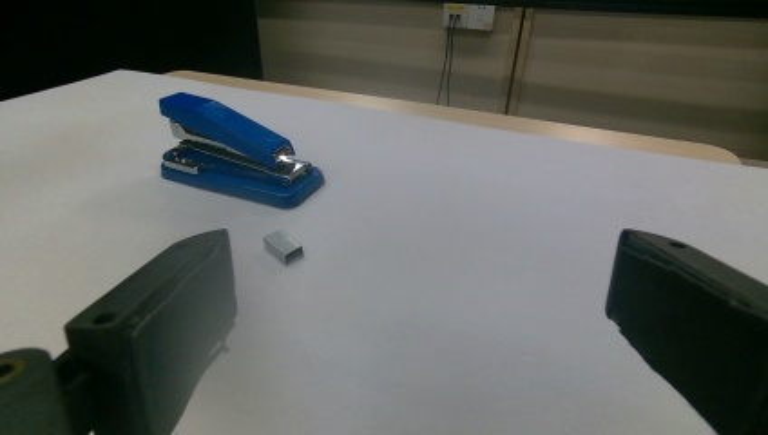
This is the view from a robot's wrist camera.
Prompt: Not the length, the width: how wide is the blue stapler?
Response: That'd be about 5.8 cm.

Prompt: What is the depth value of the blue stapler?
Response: Close to 29.6 cm.

